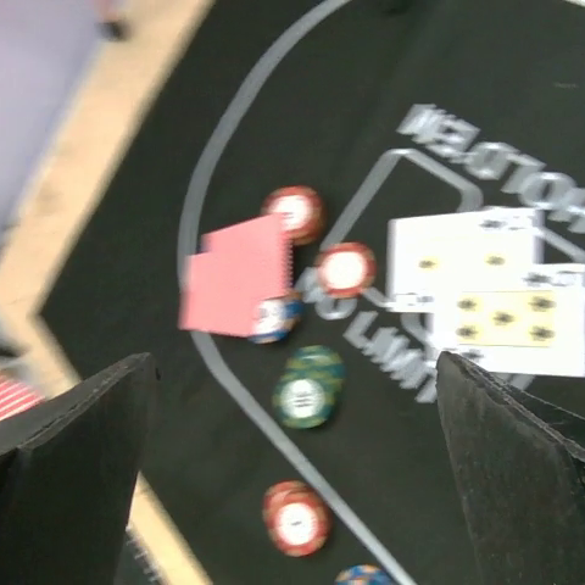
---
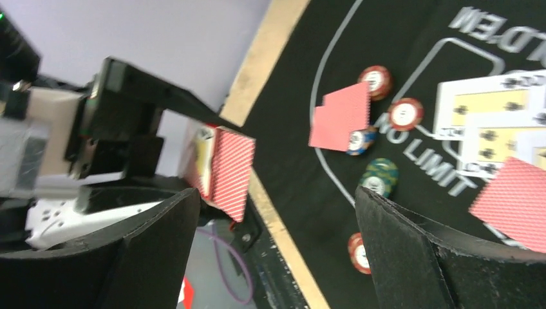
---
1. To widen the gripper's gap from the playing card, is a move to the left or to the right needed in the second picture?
left
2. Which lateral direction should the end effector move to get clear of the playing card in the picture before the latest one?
left
